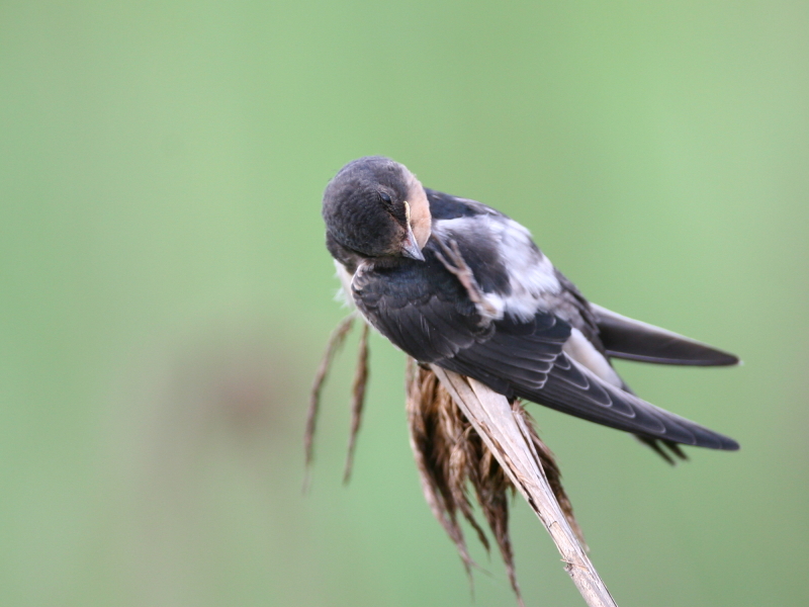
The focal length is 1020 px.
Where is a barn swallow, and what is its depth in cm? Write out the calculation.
Pixel: (496, 305)
Endpoints: (323, 201), (735, 447)
Size in pixels = √((735 - 323)² + (447 - 201)²) = 480 px
Physical size ≈ 11.9 cm
Distance = focal length × physical size / size in pixels = 1020 × 11.9 / 480 = 25.3 cm
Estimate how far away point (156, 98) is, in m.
0.32
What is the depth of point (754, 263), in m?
0.33
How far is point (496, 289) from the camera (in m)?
0.26
